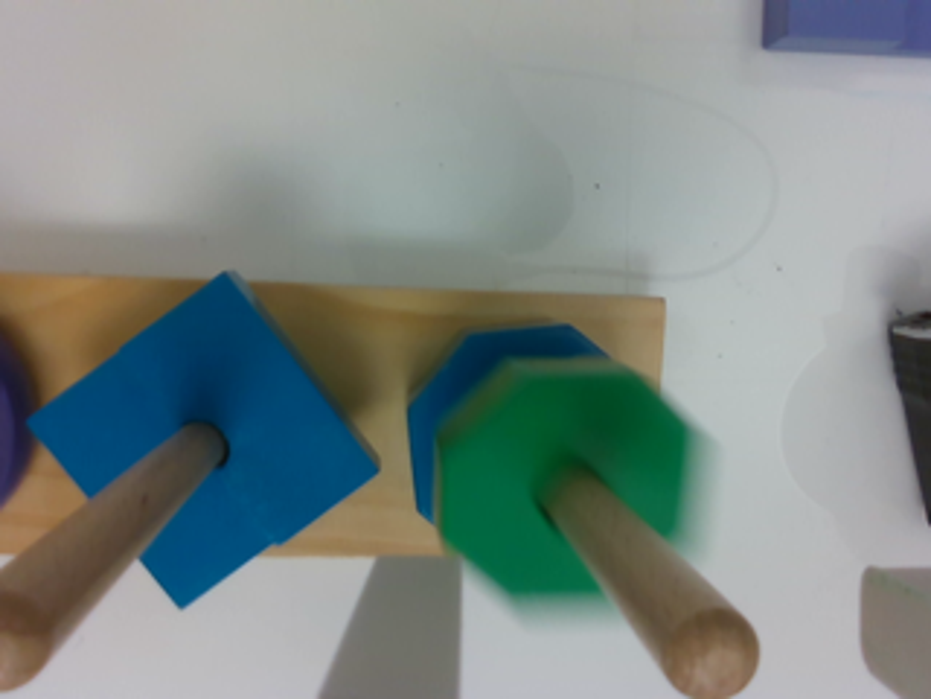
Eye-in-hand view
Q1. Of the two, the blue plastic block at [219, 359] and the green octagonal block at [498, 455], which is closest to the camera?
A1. The green octagonal block.

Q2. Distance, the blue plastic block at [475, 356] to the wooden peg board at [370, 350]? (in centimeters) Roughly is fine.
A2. Around 5 centimeters.

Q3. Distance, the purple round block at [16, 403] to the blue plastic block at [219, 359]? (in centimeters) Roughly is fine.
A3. Around 7 centimeters.

